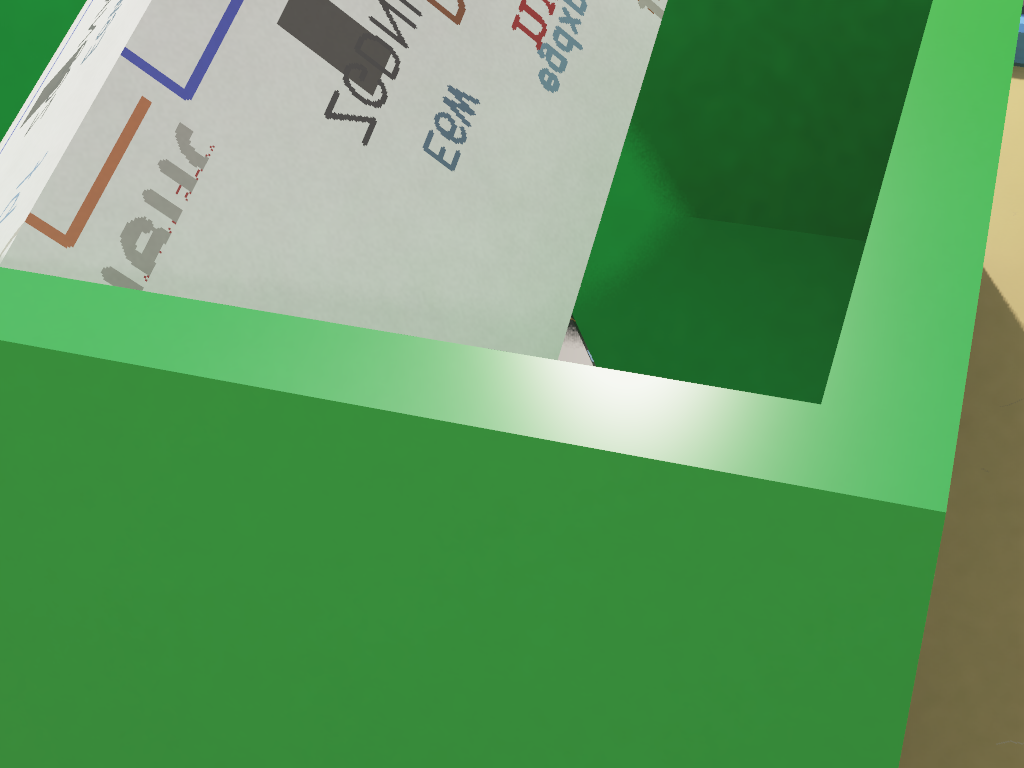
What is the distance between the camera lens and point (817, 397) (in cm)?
33.3

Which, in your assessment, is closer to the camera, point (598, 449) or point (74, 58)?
point (598, 449)

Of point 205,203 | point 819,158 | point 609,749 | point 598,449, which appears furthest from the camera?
point 819,158

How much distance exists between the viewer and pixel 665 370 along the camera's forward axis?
342 millimetres

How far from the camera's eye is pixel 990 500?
0.311m

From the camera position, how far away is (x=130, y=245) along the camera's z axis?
0.182 meters

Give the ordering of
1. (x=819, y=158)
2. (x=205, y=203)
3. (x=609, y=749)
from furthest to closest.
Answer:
(x=819, y=158) → (x=205, y=203) → (x=609, y=749)

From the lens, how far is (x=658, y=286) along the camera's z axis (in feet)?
1.219

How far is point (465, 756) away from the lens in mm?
157

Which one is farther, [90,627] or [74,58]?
[74,58]

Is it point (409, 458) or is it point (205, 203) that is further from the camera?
point (205, 203)

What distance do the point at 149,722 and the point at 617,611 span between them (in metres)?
0.062

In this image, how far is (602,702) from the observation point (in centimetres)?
14.6

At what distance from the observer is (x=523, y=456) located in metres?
0.132

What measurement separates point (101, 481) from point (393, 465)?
3.3 cm

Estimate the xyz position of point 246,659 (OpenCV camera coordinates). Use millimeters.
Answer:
(-27, 29, 159)

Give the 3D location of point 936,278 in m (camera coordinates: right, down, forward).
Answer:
(0.041, -0.010, 0.150)

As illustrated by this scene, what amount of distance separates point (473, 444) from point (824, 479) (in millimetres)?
30

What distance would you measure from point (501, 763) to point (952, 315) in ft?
0.206

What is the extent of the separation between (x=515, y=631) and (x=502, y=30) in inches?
4.62

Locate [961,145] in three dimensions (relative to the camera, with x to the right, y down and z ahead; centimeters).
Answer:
(5.1, -2.7, 17.3)

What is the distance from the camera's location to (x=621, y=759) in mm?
149
